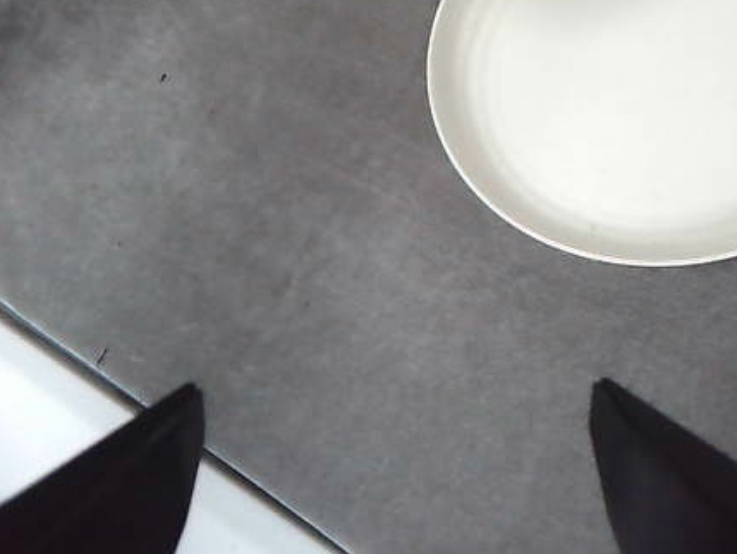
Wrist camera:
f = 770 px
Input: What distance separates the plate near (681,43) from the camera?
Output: 0.341 m.
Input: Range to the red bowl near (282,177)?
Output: This image doesn't seem to have a red bowl in it.
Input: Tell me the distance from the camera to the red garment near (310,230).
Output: This image doesn't seem to have a red garment in it.
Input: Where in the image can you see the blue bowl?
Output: This image doesn't seem to have a blue bowl in it.
